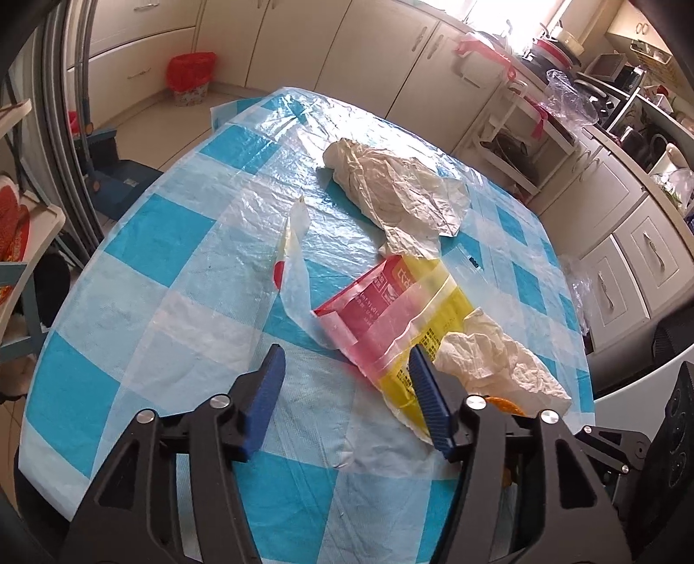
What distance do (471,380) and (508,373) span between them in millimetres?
31

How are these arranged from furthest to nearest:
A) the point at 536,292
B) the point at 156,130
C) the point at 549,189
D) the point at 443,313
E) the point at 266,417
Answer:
the point at 549,189, the point at 156,130, the point at 536,292, the point at 443,313, the point at 266,417

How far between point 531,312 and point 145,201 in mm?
357

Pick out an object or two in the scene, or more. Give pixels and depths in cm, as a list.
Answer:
- red-and-yellow packet (399, 313): 14.8 cm

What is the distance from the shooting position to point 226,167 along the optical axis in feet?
0.590

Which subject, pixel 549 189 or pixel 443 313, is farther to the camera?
pixel 549 189

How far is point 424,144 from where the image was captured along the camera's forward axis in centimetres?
34.5

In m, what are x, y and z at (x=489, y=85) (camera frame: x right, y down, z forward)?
(0.633, -0.860, 0.799)

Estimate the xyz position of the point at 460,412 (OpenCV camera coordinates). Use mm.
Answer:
(38, 42, 73)

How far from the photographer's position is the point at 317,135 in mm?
251

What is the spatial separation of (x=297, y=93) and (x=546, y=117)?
96.3 cm

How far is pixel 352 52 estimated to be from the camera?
847 mm

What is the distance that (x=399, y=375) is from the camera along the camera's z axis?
0.133m

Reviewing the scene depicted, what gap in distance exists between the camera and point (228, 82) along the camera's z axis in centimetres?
100.0

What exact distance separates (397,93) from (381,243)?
114.8 cm

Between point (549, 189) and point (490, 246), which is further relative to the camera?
point (549, 189)

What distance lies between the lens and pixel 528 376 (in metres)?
0.144

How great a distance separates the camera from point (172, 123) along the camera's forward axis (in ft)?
2.677
